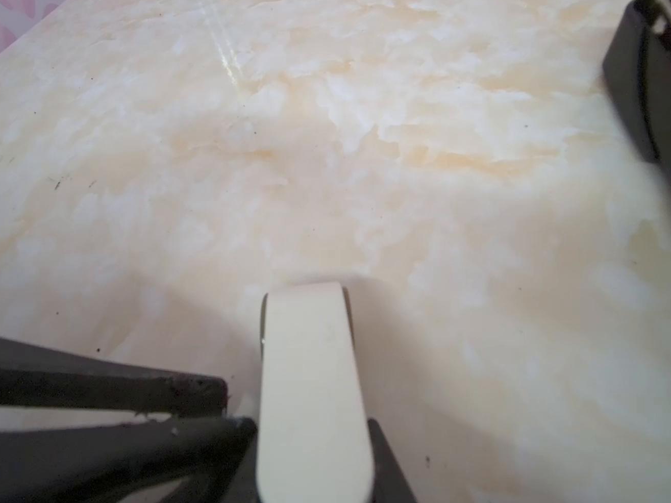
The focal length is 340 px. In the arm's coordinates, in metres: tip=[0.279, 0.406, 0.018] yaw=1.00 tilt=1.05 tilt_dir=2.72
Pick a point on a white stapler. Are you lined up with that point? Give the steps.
White stapler: pixel (314, 390)
Spot straight below the gripper: (312, 442)
Error right in the picture ≈ 0.006 m
Error up in the picture ≈ 0.007 m
Picture right, in the arm's axes = (cos(yaw), sin(yaw)) = (cos(1.00), sin(1.00)) = (0.540, 0.841)
Picture up, in the arm's axes = (-sin(yaw), cos(yaw)) = (-0.841, 0.540)
Move = error right * picture right + error up * picture up = 0.006 * (0.540, 0.841) + 0.007 * (-0.841, 0.540) = (-0.003, 0.009) m
New position = tip + move = (0.279, 0.406) + (-0.003, 0.009) = (0.276, 0.415) m
Distance to move = sqrt((-0.003)^2 + 0.009^2) = 0.009 m
Lined up (within 0.02 m)? 0.009 < 0.02, so yes
